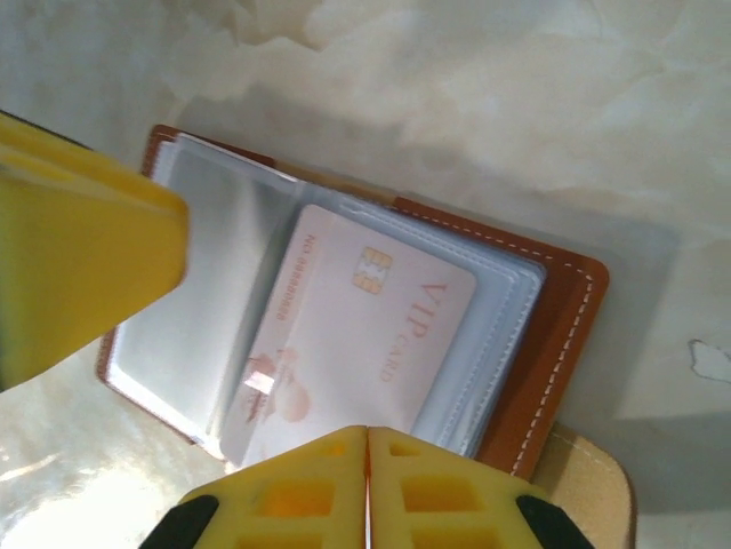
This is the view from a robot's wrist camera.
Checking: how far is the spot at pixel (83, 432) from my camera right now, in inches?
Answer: 7.6 inches
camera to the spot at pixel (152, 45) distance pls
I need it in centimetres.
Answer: 17.4 centimetres
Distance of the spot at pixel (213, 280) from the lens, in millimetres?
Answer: 146 millimetres
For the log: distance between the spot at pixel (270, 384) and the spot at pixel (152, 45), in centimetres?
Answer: 14.0 centimetres
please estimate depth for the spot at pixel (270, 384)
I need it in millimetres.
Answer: 135 millimetres
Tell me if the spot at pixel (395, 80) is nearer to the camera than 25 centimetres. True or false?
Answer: true
